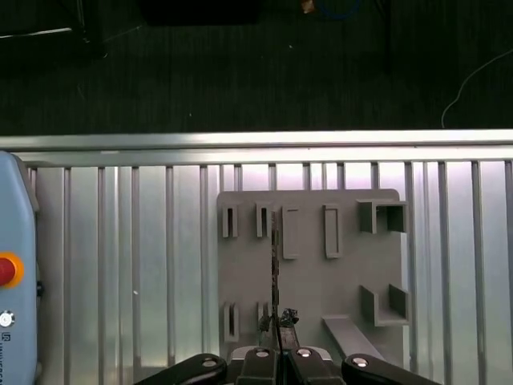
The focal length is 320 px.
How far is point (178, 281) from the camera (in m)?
0.361
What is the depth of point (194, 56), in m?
1.171
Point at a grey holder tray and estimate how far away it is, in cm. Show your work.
Position in the image: (339, 253)
Edge pixels: (219, 278), (400, 276)
Size in the image = √((400 - 219)² + (278 - 276)²) = 181 px
Real size ≈ 20.4 cm
Distance from the camera = focal length · real size / size in the image = 320 · 20.4 / 181 = 36.1 cm
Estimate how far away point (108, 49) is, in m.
1.169
